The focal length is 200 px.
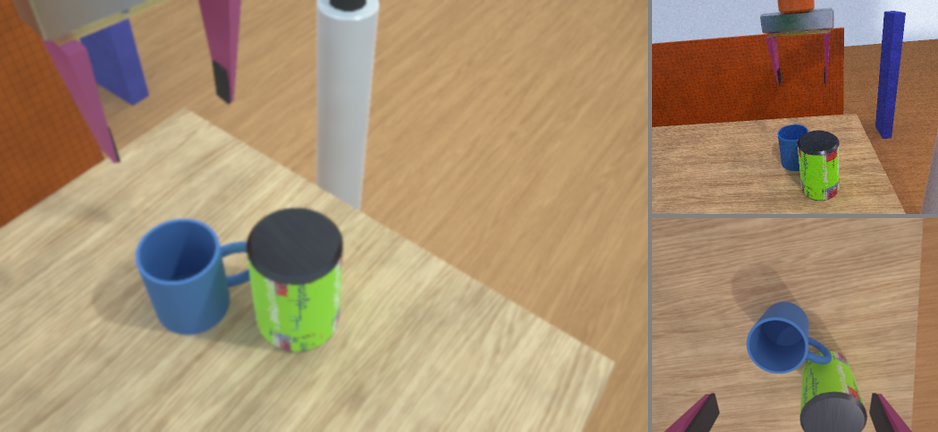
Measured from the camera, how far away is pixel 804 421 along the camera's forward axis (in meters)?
0.211

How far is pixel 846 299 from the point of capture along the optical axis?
0.912ft

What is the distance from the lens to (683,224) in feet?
0.871

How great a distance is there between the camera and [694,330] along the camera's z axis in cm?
30.8

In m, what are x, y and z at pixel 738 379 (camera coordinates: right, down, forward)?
(-0.091, 0.091, 0.330)

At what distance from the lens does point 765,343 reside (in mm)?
280

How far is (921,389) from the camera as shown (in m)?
1.068

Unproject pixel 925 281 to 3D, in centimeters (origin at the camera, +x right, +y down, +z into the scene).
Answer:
(58.5, -19.3, 90.0)

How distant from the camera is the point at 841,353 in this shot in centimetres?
30.3

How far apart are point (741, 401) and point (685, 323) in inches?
6.04

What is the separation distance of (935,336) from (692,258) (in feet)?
3.575

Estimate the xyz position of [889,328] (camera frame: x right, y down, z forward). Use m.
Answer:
(0.135, 0.005, 0.286)

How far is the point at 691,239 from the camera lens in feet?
0.886

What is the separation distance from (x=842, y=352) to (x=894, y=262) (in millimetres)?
140

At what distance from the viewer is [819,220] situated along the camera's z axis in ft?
0.829
